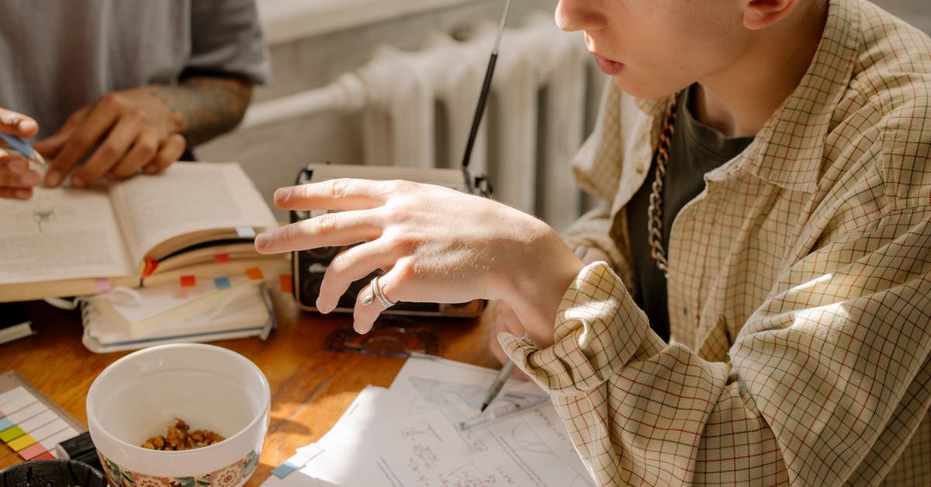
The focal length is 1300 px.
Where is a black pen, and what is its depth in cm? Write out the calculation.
Pixel: (498, 383)
Endpoints: (479, 413), (526, 332)
Apparent span = sqrt((526 - 479)^2 + (413 - 332)^2) = 94 px
Physical span ≈ 8.2 cm
Distance = focal length * physical span / apparent span = 1300 * 8.2 / 94 = 113.4 cm
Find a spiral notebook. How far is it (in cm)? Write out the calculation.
Pixel: (176, 316)
Endpoints: (84, 324), (271, 307)
Apparent span = sqrt((271 - 84)^2 + (324 - 307)^2) = 188 px
Physical span ≈ 17.2 cm
Distance = focal length * physical span / apparent span = 1300 * 17.2 / 188 = 118.9 cm
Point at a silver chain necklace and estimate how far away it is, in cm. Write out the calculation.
Pixel: (658, 190)
Endpoints: (664, 274), (676, 95)
Apparent span = sqrt((676 - 664)^2 + (274 - 95)^2) = 179 px
Physical span ≈ 17.9 cm
Distance = focal length * physical span / apparent span = 1300 * 17.9 / 179 = 130.0 cm
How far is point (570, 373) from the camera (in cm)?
99.9
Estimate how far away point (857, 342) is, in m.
0.983
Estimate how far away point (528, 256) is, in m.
1.017
